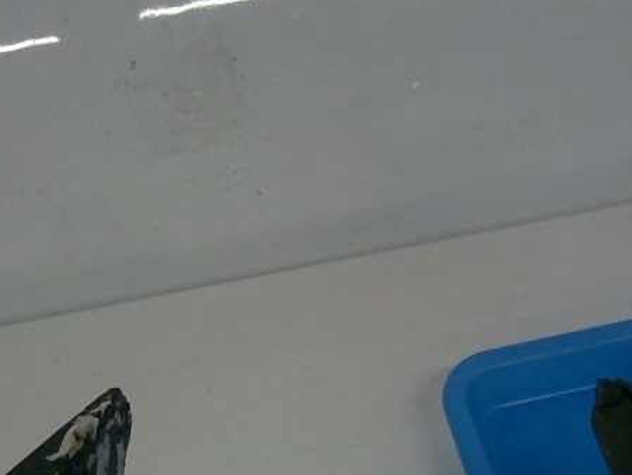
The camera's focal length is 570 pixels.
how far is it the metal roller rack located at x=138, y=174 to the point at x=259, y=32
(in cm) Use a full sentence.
I can't see the metal roller rack here.

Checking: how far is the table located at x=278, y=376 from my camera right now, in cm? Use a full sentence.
The table located at x=278, y=376 is at a depth of 40.2 cm.

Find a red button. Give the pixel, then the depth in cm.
This photo doesn't show any red button.

